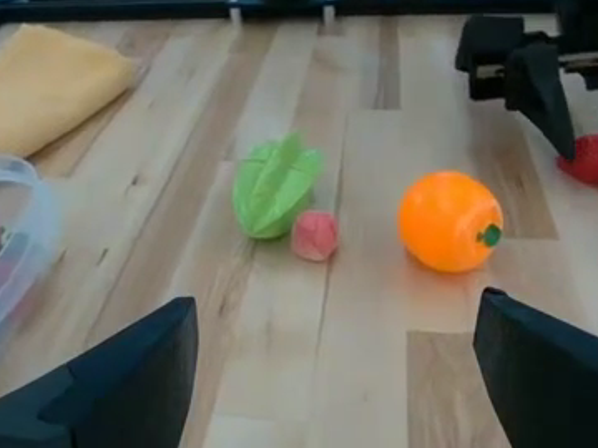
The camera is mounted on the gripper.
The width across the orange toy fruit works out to fifty-four millimetres.
